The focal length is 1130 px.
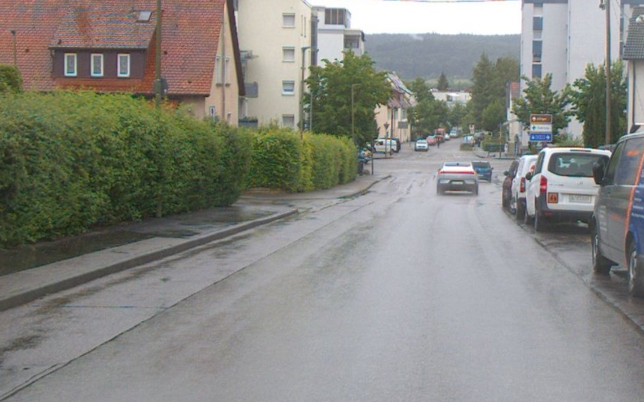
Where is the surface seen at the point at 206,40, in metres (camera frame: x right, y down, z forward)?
(-5.17, -6.88, 51.23)

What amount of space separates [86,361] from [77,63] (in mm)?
42870

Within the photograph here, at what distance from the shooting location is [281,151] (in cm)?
4735

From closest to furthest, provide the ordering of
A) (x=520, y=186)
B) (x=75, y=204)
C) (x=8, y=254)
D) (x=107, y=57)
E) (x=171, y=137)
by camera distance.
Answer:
(x=8, y=254) → (x=75, y=204) → (x=171, y=137) → (x=520, y=186) → (x=107, y=57)

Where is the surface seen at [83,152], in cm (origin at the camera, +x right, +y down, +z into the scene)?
(-388, -76, 1890)

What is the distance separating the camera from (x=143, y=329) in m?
10.4

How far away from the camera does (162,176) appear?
79.7ft

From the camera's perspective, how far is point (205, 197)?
29.1 metres

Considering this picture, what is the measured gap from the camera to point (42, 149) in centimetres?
1706

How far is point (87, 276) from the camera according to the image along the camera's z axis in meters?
14.0

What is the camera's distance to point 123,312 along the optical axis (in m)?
11.6

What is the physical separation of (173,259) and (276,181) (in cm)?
2934

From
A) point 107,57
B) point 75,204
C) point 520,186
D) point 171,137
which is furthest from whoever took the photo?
point 107,57

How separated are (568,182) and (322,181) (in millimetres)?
29507

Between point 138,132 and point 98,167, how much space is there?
2.21 metres

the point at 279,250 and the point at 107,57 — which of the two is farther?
the point at 107,57

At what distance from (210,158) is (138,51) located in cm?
2246

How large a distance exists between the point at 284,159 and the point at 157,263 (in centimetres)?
3013

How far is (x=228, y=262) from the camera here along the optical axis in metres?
17.5

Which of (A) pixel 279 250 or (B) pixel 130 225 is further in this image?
(B) pixel 130 225

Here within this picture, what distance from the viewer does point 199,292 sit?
13432mm

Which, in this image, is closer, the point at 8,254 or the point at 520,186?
the point at 8,254

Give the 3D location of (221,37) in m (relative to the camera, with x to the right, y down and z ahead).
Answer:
(-4.52, -7.05, 51.28)
